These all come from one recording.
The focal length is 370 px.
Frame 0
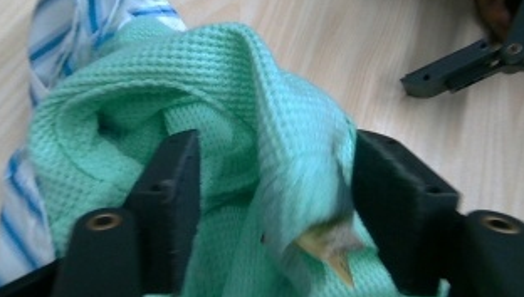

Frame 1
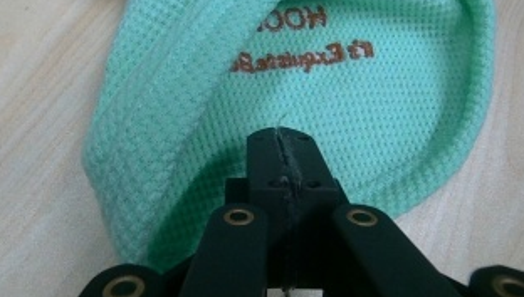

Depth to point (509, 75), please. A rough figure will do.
140mm
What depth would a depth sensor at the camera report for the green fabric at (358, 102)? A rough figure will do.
125mm
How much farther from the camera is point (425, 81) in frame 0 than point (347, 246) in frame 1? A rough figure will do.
113mm
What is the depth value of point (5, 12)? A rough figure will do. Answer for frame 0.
165mm
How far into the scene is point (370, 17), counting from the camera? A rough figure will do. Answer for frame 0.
220mm
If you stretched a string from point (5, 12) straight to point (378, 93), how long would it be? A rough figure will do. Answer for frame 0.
190mm
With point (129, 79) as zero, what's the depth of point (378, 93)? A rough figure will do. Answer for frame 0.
101mm
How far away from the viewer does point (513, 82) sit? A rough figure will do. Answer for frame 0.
223mm
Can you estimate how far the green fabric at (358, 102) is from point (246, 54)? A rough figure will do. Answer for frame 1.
41mm
